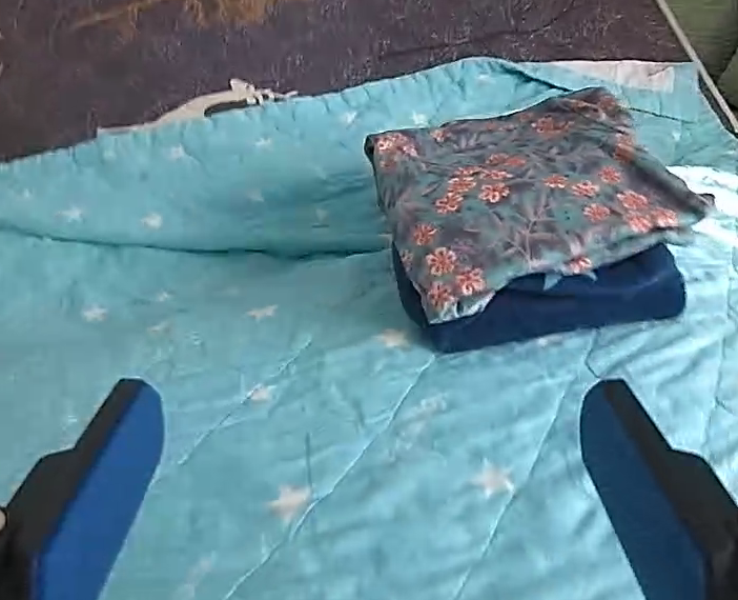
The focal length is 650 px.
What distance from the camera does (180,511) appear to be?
1.169 feet

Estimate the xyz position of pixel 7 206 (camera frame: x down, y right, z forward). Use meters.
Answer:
(-0.110, -0.468, 0.742)

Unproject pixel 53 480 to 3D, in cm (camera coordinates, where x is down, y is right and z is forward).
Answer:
(2.8, -4.6, 8.6)

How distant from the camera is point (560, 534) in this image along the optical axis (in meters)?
0.31

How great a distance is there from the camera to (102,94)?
882 mm

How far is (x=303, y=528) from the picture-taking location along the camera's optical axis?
1.111 feet

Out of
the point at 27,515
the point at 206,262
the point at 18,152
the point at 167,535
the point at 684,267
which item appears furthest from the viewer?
the point at 18,152

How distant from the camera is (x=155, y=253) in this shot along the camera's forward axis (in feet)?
2.34

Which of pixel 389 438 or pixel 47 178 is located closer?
pixel 389 438

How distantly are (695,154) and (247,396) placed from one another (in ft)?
2.30

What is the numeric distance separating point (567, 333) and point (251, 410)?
0.23m

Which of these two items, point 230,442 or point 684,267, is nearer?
point 230,442

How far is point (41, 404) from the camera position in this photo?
0.45 meters

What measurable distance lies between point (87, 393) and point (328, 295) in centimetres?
21.1

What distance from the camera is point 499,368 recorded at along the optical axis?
0.43 metres

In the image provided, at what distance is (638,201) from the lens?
41.0cm

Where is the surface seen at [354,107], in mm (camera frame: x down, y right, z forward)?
(-250, -19, 823)

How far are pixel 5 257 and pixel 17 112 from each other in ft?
0.98

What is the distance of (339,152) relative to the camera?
781 millimetres

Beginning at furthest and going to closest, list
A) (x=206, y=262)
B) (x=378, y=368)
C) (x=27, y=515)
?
1. (x=206, y=262)
2. (x=378, y=368)
3. (x=27, y=515)

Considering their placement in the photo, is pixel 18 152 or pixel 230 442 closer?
pixel 230 442

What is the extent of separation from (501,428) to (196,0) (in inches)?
33.78

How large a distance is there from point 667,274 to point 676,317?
4.2 centimetres
